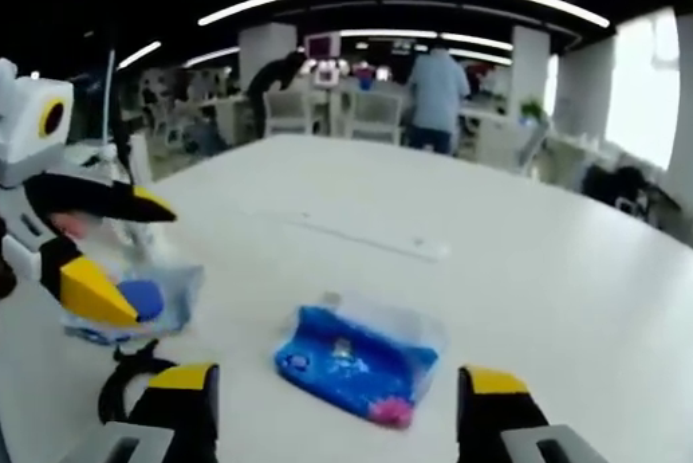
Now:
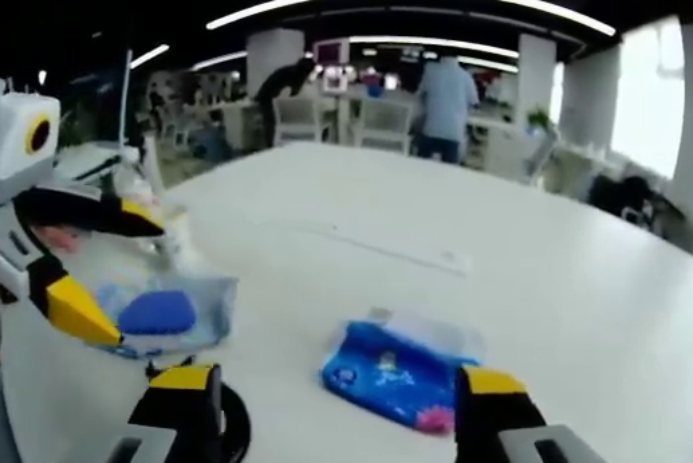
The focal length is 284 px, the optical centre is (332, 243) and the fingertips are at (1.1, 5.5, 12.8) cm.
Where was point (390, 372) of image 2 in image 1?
[343, 359]
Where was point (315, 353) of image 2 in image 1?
[271, 339]
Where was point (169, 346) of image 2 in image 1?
[137, 332]
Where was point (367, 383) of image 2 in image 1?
[320, 370]
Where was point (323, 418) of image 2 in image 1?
[278, 406]
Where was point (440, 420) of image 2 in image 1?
[395, 412]
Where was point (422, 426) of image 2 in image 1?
[375, 417]
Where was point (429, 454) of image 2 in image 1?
[385, 447]
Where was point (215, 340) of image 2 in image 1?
[178, 326]
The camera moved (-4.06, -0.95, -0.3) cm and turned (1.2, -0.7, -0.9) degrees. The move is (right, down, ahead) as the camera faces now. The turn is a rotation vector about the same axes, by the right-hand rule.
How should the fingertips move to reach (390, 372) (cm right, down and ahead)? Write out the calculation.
Match in image 1: (343, 359)
Lens distortion: too large to triangulate
Depth by eye ≈ 23.6 cm
Right of the camera ≈ 5.3 cm
Down from the camera ≈ 11.8 cm
Offset = (right, down, depth) - fingertips = (5.3, 11.8, 23.6) - (1.1, 5.5, 12.8) = (4.2, 6.3, 10.8) cm
Between the fingers? no
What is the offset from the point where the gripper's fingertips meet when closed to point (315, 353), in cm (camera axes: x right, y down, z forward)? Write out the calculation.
Match in image 1: (271, 339)
Lens distortion: small
With the camera's turn undone = (271, 339) rotated by (-1.2, 0.7, 0.9) degrees = (273, 344)
Disparity in x = 273 - 315 = -42 px
Pixels from centre = 273 - 332 = -59 px
Depth = (focal length × move right - pixels from centre × move ahead) / disparity = (284 × (-4.06) - (-59) × (-0.3)) / (-42) = (-1153.04 - 17.7) / (-42) = -1170.74 / (-42) = 27.9 cm
Right of the camera ≈ -1.7 cm
Down from the camera ≈ 11.5 cm
Offset = (right, down, depth) - fingertips = (-1.7, 11.5, 27.9) - (1.1, 5.5, 12.8) = (-2.8, 6.0, 15.1) cm
Between the fingers? no
